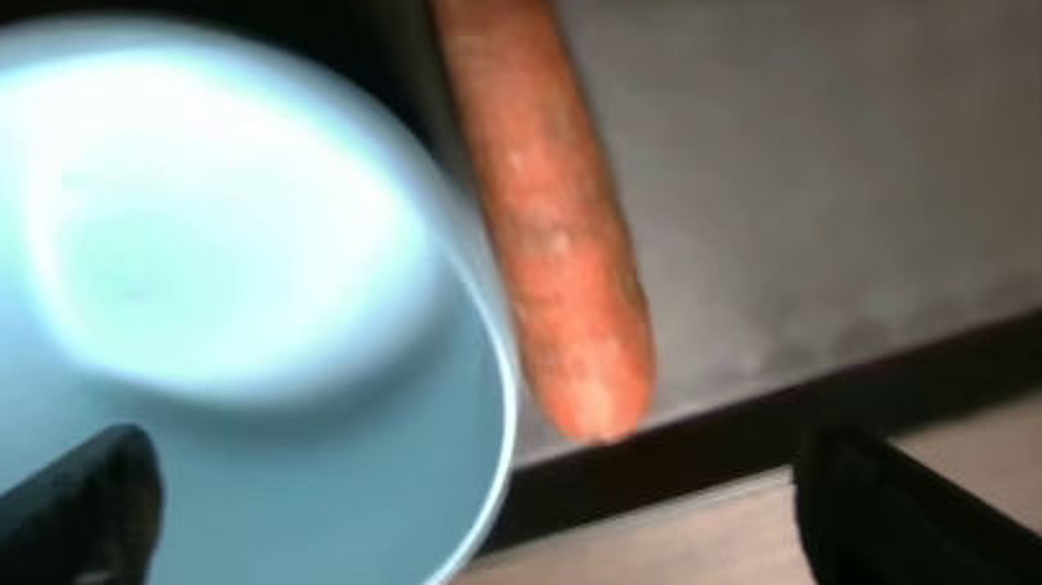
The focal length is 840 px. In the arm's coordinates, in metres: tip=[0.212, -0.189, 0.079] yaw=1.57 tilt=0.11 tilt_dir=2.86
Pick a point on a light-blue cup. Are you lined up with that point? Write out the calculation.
Light-blue cup: pixel (139, 232)
Spot straight below the gripper: (461, 187)
Error right in the picture ≈ -0.066 m
Error up in the picture ≈ -0.007 m
Picture right, in the arm's axes = (cos(yaw), sin(yaw)) = (cos(1.57), sin(1.57)) = (0.001, 1.000)
Picture up, in the arm's axes = (-sin(yaw), cos(yaw)) = (-1.000, 0.001)
Move = error right × picture right + error up × picture up = -0.066 × (0.001, 1.000) + (-0.007) × (-1.000, 0.001) = (0.007, -0.066) m
Target = tip + move = (0.212, -0.189) + (0.007, -0.066) = (0.219, -0.255) m
Distance to move = √(0.007² + (-0.066)²) = 0.066 m
Lined up (within 0.02 m)? 0.066 ≥ 0.02, so no
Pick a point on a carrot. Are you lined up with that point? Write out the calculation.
Carrot: pixel (560, 237)
Spot straight below the gripper: (461, 187)
Error right in the picture ≈ 0.018 m
Error up in the picture ≈ 0.001 m
Picture right, in the arm's axes = (cos(yaw), sin(yaw)) = (cos(1.57), sin(1.57)) = (0.001, 1.000)
Picture up, in the arm's axes = (-sin(yaw), cos(yaw)) = (-1.000, 0.001)
Move = error right × picture right + error up × picture up = 0.018 × (0.001, 1.000) + 0.001 × (-1.000, 0.001) = (-0.001, 0.018) m
Target = tip + move = (0.212, -0.189) + (-0.001, 0.018) = (0.211, -0.171) m
Distance to move = √((-0.001)² + 0.018²) = 0.018 m
Lined up (within 0.02 m)? 0.018 < 0.02, so yes
